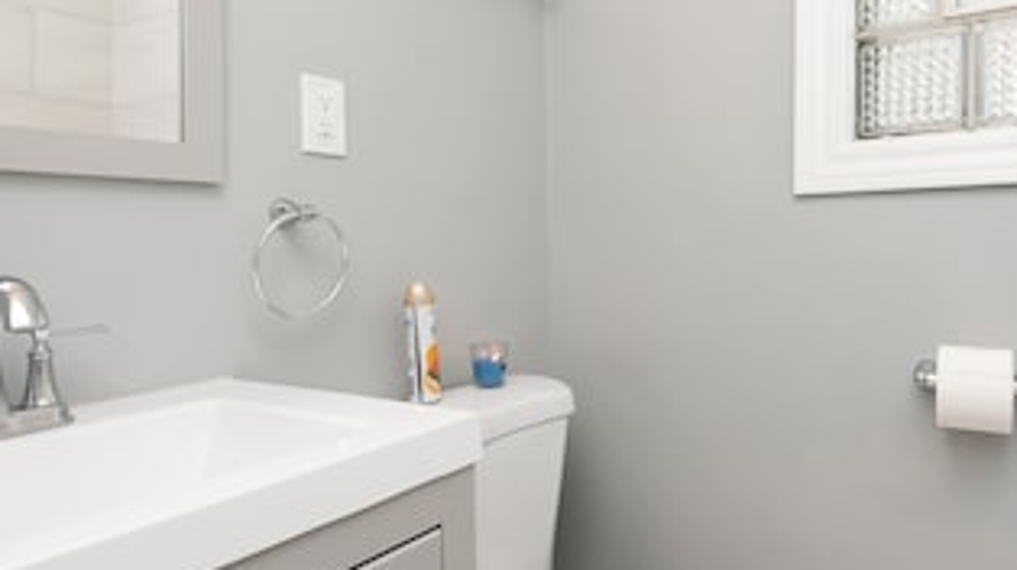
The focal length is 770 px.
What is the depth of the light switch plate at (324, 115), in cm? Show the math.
Edges: (323, 75), (323, 156)
Physical size ~ 13.3 cm
Size in the image = 156 - 75 = 81 px
Distance = focal length * physical size / size in the image = 770 * 13.3 / 81 = 126.4 cm
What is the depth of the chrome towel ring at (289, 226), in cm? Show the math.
Edges: (297, 199), (297, 322)
Physical size ~ 19.2 cm
Size in the image = 322 - 199 = 123 px
Distance = focal length * physical size / size in the image = 770 * 19.2 / 123 = 120.2 cm
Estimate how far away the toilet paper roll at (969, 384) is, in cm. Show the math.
Edges: (974, 346), (974, 433)
Physical size ~ 13.8 cm
Size in the image = 433 - 346 = 87 px
Distance = focal length * physical size / size in the image = 770 * 13.8 / 87 = 122.1 cm
